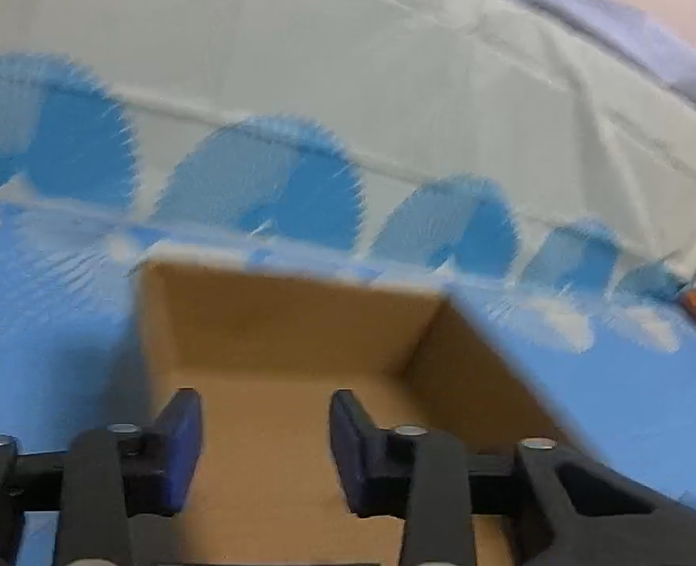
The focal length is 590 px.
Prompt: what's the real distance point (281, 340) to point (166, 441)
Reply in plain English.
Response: About 37.8 cm, straight-line.

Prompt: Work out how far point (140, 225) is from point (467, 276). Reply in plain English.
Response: roughly 48.9 cm

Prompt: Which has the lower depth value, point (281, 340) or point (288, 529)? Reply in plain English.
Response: Point (288, 529) is closer to the camera.

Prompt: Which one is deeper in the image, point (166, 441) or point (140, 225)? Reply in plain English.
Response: Point (140, 225), it's more distant.

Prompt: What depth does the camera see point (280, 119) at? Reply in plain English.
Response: Maybe 66.4 cm.

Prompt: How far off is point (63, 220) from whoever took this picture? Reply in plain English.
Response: 57.9 cm from the camera.

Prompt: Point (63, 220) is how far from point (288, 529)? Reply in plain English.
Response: Approximately 41.3 cm.

